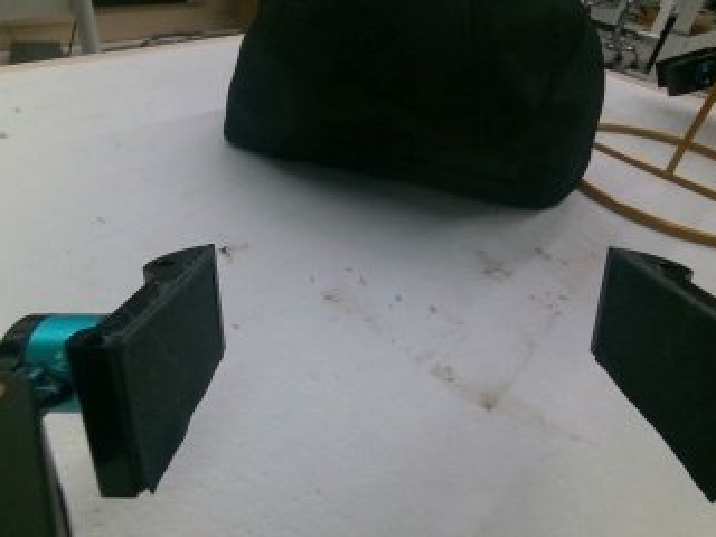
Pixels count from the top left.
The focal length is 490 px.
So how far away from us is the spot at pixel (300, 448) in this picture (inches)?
5.5
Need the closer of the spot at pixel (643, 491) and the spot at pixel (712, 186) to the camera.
spot at pixel (643, 491)
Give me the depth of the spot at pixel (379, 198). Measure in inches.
10.0
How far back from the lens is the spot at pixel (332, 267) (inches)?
8.1
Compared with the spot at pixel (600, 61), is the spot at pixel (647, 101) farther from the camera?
yes
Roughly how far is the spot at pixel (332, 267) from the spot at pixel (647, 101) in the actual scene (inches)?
17.1
